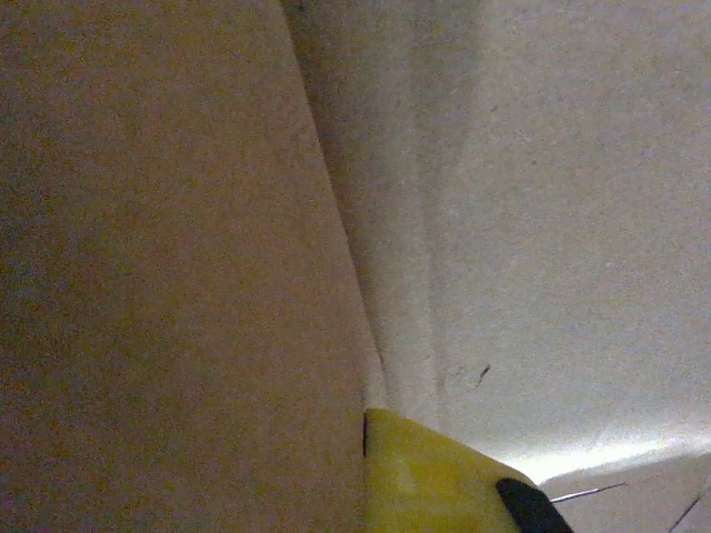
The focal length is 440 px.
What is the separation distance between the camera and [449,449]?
0.236 feet

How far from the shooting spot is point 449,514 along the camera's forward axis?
0.058 metres

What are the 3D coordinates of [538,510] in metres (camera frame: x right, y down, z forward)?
(0.024, 0.031, 0.056)

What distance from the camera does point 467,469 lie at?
0.218 ft

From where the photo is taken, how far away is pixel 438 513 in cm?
5.8

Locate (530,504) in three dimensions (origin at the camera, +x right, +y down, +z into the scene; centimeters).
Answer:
(2.4, 3.1, 5.7)

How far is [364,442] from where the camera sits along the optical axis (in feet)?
0.247

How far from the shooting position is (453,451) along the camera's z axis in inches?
2.82

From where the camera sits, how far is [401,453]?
0.071 m

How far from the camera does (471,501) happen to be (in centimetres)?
5.9

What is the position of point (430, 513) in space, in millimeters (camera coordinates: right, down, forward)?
(11, 33, 58)

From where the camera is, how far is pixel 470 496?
0.195 feet
